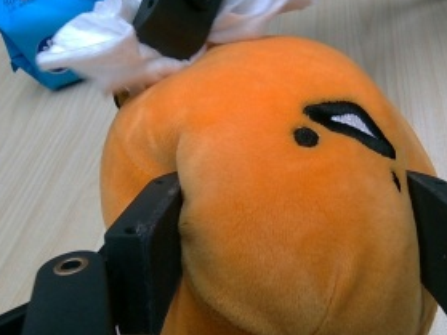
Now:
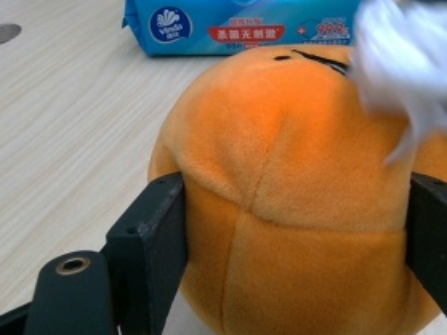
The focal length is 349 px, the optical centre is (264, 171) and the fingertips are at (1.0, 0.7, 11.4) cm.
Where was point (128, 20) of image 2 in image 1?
[17, 62]
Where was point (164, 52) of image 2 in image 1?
[66, 81]
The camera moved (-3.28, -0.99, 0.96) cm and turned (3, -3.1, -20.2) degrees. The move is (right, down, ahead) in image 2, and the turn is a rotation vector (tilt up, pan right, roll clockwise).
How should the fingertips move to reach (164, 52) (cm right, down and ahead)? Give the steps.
Match in image 1: (66, 81)
Lens distortion: small
Without the rotation = (66, 81) rotated by (-3, 3.1, 20.2) degrees = (131, 45)
Disparity in x = 131 - 164 = -33 px
Pixels from centre = 131 - 264 = -133 px
Depth = (focal length * move right - pixels from centre * move ahead) / disparity = (349 * (-3.28) - (-133) * 0.96) / (-33) = (-1144.72 - (-127.68)) / (-33) = -1017.04 / (-33) = 30.8 cm
Right of the camera = (x - centre x) * depth / focal length = (164 - 264) * 30.8 / 349 = -8.8 cm
Down from the camera = (y - centre y) * depth / focal length = (52 - 171) * 30.8 / 349 = -10.5 cm
From the fingertips = (right, down, depth) - fingertips = (-8.8, -10.5, 30.8) - (1.0, 0.7, 11.4) = (-9.8, -11.2, 19.4) cm
Between the fingers? no
